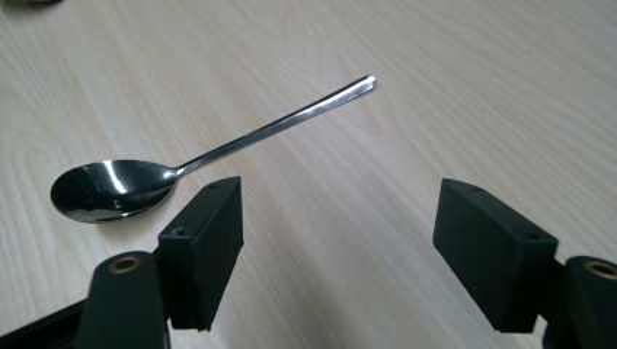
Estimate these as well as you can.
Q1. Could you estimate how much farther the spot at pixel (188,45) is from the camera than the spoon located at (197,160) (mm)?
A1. 37mm

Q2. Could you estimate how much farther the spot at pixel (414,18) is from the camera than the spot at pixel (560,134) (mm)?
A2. 38mm

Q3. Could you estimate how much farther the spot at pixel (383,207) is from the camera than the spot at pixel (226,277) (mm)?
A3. 82mm

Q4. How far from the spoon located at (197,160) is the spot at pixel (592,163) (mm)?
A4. 240mm

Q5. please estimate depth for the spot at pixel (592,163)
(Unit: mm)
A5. 196mm

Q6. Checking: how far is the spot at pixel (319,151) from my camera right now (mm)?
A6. 182mm

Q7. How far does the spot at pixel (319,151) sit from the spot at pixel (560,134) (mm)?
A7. 160mm

